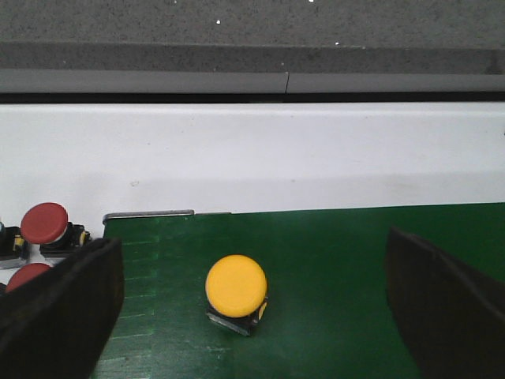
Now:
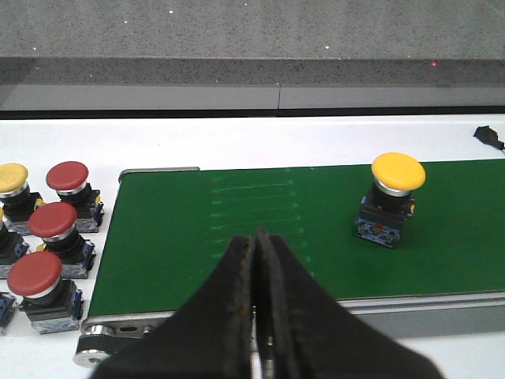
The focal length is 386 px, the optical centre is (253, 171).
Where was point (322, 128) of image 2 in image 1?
[335, 121]
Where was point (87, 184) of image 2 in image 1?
[69, 225]
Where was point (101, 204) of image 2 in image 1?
[87, 235]
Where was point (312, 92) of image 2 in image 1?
[327, 79]
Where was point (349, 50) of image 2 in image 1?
[376, 34]
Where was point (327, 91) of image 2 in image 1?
[345, 78]
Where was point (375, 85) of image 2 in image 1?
[402, 73]
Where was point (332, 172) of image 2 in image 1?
[345, 218]
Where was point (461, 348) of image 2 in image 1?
out of view
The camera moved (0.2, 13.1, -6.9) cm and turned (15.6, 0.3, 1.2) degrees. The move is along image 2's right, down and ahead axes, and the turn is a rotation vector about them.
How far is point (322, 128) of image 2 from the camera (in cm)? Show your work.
Match in image 1: (335, 121)
Lens distortion: small
Without the rotation = (335, 121) rotated by (-15.6, -0.3, -1.2) degrees = (333, 225)
Shift in y = 225 - 128 = 97 px
Pixels from centre = 225 - 171 = 54 px
Depth = (focal length * move down - pixels from centre * move ahead) / shift = (386 * 13.1 - 54 * (-6.9)) / 97 = (5056.6 - (-372.6)) / 97 = 5429.2 / 97 = 56.0 cm
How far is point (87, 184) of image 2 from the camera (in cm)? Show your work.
Match in image 1: (69, 225)
Lens distortion: small
Without the rotation = (69, 225) rotated by (-15.6, -0.3, -1.2) degrees = (54, 344)
Shift in y = 344 - 184 = 160 px
Pixels from centre = 344 - 171 = 173 px
Depth = (focal length * move down - pixels from centre * move ahead) / shift = (386 * 13.1 - 173 * (-6.9)) / 160 = (5056.6 - (-1193.7)) / 160 = 6250.3 / 160 = 39.1 cm
